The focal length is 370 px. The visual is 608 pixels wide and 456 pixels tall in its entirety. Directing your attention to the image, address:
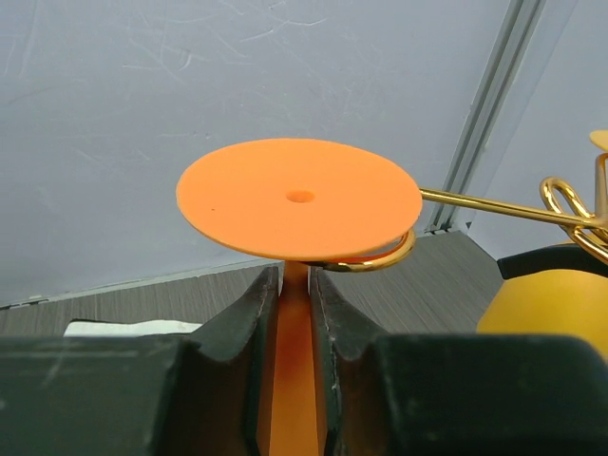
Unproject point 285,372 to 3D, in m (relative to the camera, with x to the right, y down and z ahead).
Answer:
(-0.005, 0.049, 0.129)

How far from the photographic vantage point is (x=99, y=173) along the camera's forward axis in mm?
433

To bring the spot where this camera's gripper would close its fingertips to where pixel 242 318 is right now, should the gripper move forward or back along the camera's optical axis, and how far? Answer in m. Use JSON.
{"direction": "back", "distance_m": 0.058}

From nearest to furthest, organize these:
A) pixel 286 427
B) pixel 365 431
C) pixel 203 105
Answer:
pixel 365 431 < pixel 286 427 < pixel 203 105

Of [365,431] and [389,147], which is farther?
[389,147]

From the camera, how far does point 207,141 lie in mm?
457

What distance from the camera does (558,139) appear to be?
1.601 ft

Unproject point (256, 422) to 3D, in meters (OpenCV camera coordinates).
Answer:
(-0.008, 0.034, 0.067)

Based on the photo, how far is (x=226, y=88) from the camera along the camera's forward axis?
428 millimetres

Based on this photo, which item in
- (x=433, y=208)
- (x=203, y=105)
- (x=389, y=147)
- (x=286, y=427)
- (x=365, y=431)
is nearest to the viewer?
(x=365, y=431)

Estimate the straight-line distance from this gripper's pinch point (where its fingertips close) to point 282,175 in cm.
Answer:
4.5

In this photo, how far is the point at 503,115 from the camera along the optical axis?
55.3cm

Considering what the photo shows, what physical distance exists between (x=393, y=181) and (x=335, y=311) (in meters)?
0.05

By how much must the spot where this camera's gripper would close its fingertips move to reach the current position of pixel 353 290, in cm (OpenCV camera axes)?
(7.6, 6.0, 35.0)

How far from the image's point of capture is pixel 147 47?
37.7 centimetres

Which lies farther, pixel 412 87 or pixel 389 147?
pixel 389 147

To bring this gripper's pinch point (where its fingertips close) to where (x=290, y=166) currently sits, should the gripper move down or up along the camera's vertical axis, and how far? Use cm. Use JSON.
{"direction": "up", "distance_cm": 4.0}

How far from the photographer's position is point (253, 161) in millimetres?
130

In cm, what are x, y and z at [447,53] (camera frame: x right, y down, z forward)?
(20.2, -24.2, 50.1)

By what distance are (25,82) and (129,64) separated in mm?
98

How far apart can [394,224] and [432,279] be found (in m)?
0.47

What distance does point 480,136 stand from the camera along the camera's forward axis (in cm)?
58.4

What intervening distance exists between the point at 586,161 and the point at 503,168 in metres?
0.12

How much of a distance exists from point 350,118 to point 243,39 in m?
0.17

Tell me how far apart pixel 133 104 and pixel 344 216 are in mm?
380

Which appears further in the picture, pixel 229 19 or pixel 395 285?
pixel 395 285

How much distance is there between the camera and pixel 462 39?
0.50 meters
